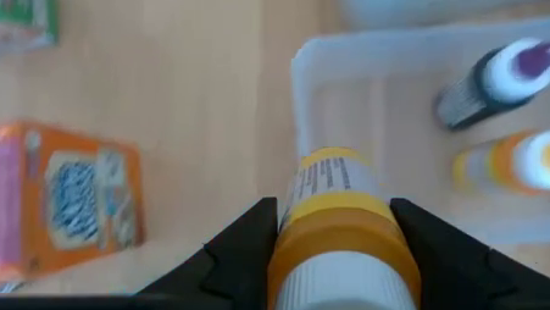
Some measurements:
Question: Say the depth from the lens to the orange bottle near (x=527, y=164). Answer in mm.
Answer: About 184mm.

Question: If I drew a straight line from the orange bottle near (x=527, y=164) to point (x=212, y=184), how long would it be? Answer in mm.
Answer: About 202mm.

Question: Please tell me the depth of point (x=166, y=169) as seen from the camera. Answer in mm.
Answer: About 300mm.

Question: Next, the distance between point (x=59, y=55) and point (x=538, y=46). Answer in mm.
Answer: About 326mm.

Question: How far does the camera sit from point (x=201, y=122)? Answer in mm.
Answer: About 301mm.

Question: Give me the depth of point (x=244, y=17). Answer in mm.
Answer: About 306mm.

